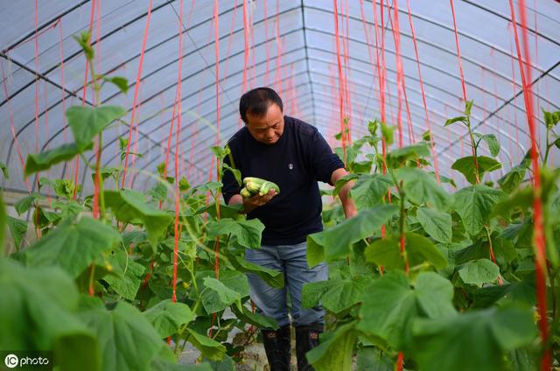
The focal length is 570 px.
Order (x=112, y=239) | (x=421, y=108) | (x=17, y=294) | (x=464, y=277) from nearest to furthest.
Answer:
1. (x=17, y=294)
2. (x=112, y=239)
3. (x=464, y=277)
4. (x=421, y=108)

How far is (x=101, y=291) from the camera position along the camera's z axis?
87.7 inches

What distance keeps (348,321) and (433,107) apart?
937cm

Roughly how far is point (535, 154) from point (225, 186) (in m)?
2.08

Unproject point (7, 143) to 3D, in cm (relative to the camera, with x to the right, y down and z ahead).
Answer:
(-365, -56, 758)

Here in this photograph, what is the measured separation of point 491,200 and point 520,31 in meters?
5.89

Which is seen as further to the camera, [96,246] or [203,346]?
[203,346]

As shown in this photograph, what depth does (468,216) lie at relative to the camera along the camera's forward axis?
2227 millimetres

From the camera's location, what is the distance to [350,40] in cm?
969

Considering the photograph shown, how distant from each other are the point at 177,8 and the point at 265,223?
4590 millimetres

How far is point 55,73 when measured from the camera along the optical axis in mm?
7125

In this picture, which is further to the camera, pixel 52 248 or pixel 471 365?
pixel 52 248

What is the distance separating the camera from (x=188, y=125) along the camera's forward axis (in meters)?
11.6

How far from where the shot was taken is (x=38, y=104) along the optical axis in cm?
747

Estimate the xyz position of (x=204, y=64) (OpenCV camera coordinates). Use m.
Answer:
(-1.22, -1.95, 9.11)

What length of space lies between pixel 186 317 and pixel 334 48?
360 inches

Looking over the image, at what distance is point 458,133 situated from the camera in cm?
1253

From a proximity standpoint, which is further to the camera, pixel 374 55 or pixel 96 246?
pixel 374 55

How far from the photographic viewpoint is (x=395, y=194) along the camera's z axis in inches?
112

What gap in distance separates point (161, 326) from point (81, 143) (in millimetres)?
794

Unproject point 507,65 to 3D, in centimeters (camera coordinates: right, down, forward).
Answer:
(331, -175, 825)

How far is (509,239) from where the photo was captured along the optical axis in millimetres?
2150

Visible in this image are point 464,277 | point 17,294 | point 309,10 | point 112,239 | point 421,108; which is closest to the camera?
point 17,294
